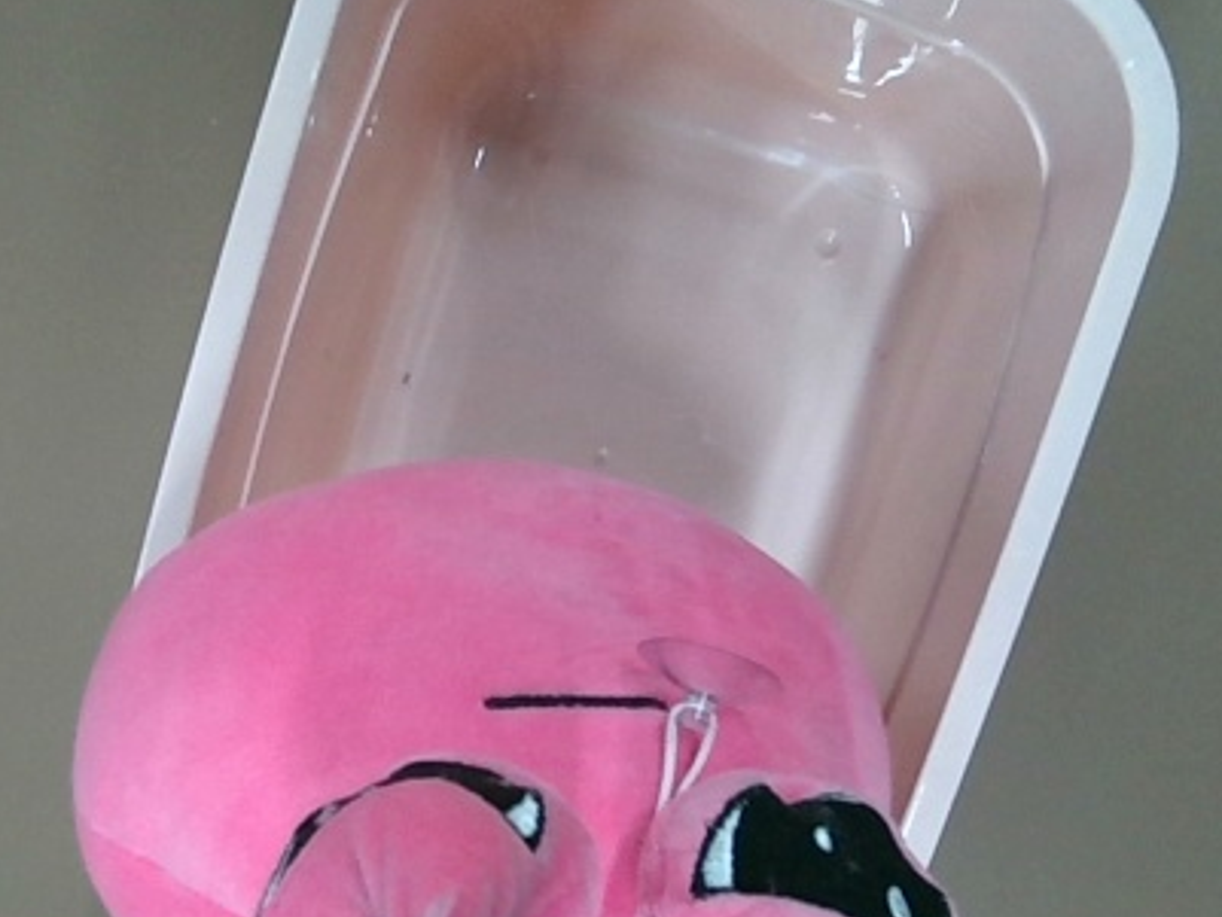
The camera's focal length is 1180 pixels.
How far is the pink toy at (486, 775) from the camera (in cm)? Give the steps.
True span ≈ 15.2 cm
Opposite edges: (83, 709), (897, 843)
Span in pixels = √((897 − 83)² + (843 − 709)²) = 825 px
Depth = focal length × true span ÷ span in pixels = 1180 × 15.2 ÷ 825 = 21.7 cm
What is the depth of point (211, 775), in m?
0.21
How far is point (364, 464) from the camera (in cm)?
46.2
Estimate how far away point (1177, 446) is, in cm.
45.1
